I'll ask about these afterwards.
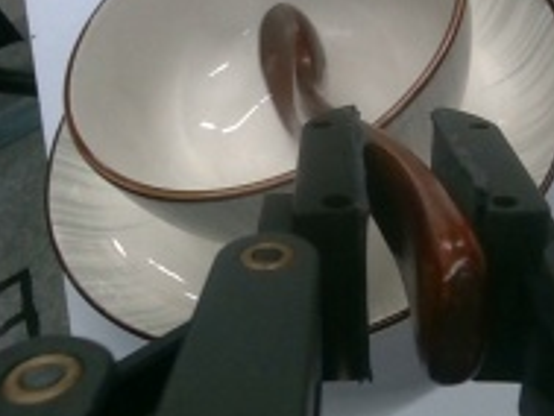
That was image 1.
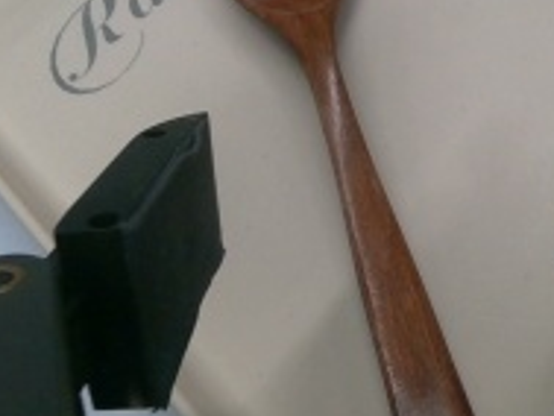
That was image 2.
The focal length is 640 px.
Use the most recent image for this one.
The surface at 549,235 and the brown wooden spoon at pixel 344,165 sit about 4.9 centimetres from each other.
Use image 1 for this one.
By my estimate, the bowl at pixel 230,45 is 21.7 centimetres from the camera.
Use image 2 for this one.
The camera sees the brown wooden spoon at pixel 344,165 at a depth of 14.9 centimetres.
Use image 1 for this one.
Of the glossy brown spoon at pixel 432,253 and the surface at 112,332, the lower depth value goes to the glossy brown spoon at pixel 432,253.
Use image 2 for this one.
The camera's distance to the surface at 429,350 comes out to 12.9 centimetres.
